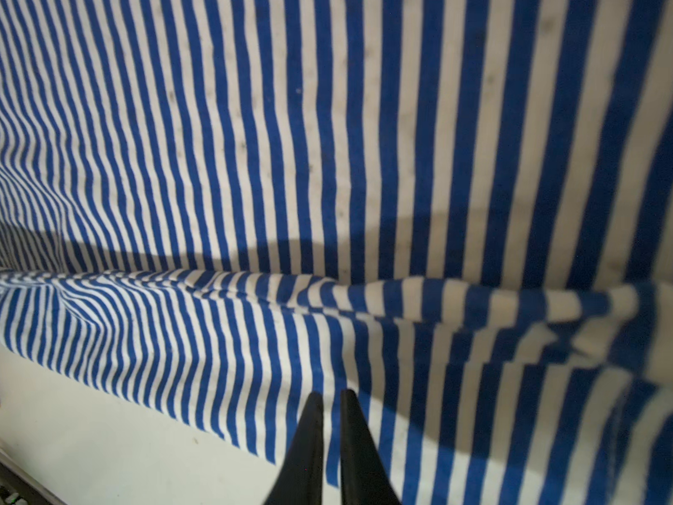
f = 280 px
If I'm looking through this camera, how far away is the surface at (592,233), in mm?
~67 millimeters.

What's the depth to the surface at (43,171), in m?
~0.137 meters.

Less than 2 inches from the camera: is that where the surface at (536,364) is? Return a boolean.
False

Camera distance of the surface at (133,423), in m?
~0.191 meters.

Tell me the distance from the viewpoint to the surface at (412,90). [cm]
~7.1 centimeters.

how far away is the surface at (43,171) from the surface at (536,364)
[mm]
~220 millimeters.

